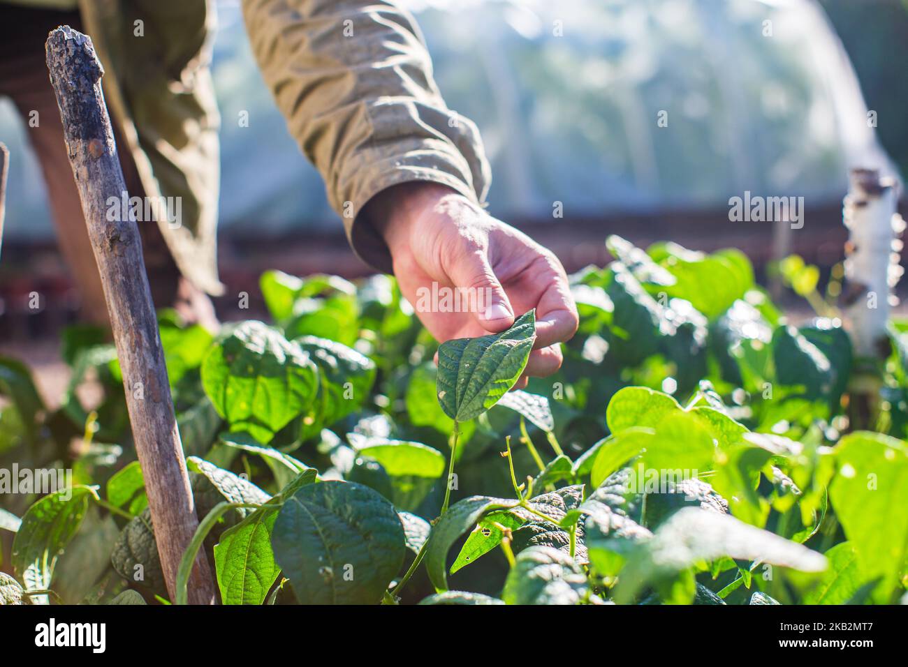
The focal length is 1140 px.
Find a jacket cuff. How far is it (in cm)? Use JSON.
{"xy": [394, 176], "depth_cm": 75.0}
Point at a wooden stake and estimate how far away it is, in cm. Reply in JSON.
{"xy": [128, 302], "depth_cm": 59.0}
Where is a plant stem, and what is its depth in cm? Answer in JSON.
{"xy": [441, 513], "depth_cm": 59.0}
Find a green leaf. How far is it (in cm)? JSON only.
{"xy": [707, 545], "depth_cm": 45.6}
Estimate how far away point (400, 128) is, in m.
0.770
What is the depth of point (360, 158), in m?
0.780
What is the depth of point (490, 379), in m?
0.594
